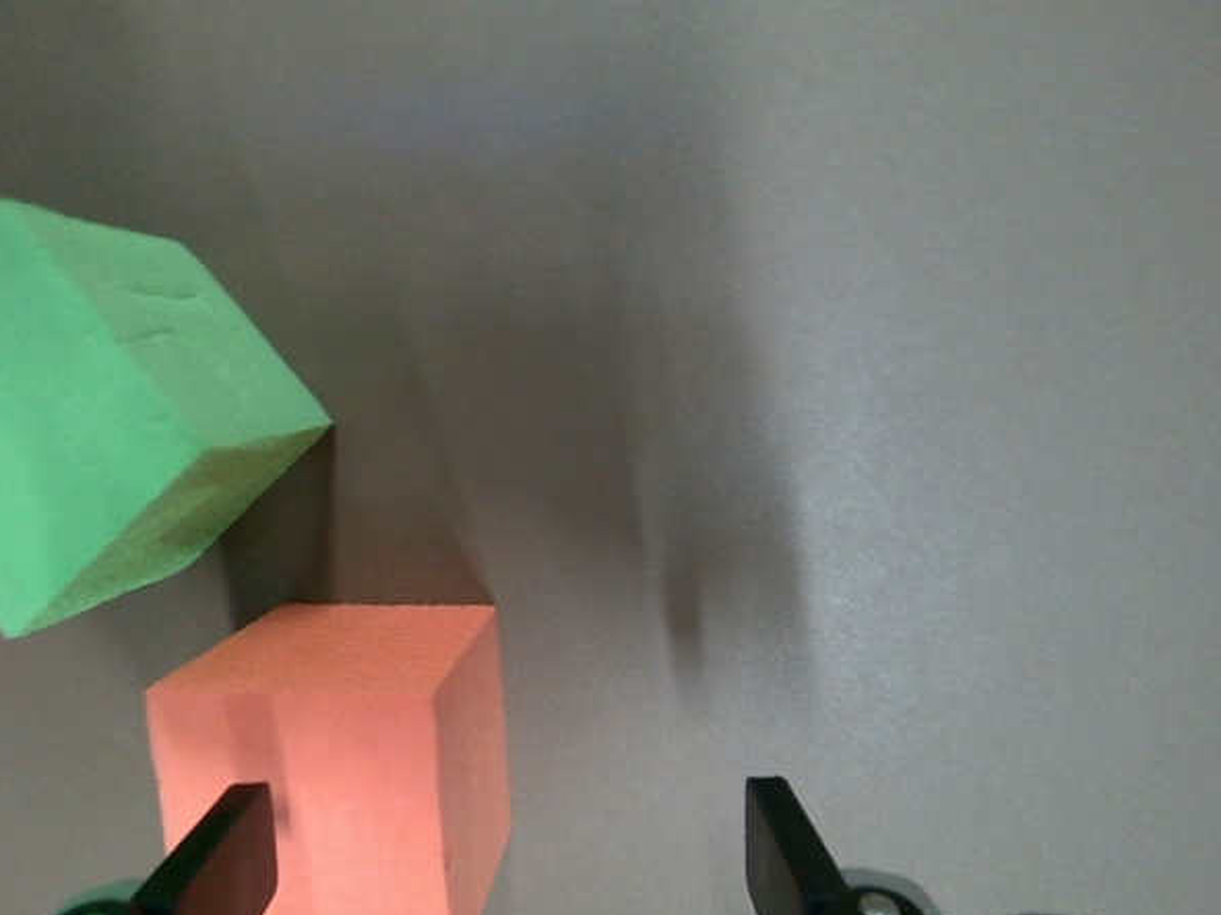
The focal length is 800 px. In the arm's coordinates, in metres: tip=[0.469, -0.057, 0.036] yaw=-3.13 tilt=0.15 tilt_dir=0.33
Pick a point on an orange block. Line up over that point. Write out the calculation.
Orange block: at (364, 711)
Where the gripper would land: (543, 706)
Error right in the picture ≈ -0.024 m
Error up in the picture ≈ 0.023 m
Picture right, in the arm's axes = (cos(yaw), sin(yaw)) = (cos(-3.13), sin(-3.13)) = (-1.000, -0.012)
Picture up, in the arm's axes = (-sin(yaw), cos(yaw)) = (0.012, -1.000)
Move = error right · picture right + error up · picture up = -0.024 · (-1.000, -0.012) + 0.023 · (0.012, -1.000) = (0.024, -0.023) m
Goal = tip + move = (0.469, -0.057) + (0.024, -0.023) = (0.493, -0.080) m
Distance to move = √(0.024² + (-0.023)²) = 0.033 m
Lined up already (within 0.02 m)? 0.033 ≥ 0.02, so no
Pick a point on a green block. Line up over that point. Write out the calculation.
Green block: at (98, 412)
Where the gripper would land: (543, 706)
Error right in the picture ≈ -0.072 m
Error up in the picture ≈ 0.079 m
Picture right, in the arm's axes = (cos(yaw), sin(yaw)) = (cos(-3.13), sin(-3.13)) = (-1.000, -0.012)
Picture up, in the arm's axes = (-sin(yaw), cos(yaw)) = (0.012, -1.000)
Move = error right · picture right + error up · picture up = -0.072 · (-1.000, -0.012) + 0.079 · (0.012, -1.000) = (0.073, -0.078) m
Goal = tip + move = (0.469, -0.057) + (0.073, -0.078) = (0.542, -0.135) m
Distance to move = √(0.073² + (-0.078)²) = 0.107 m
Lined up already (within 0.02 m)? 0.107 ≥ 0.02, so no
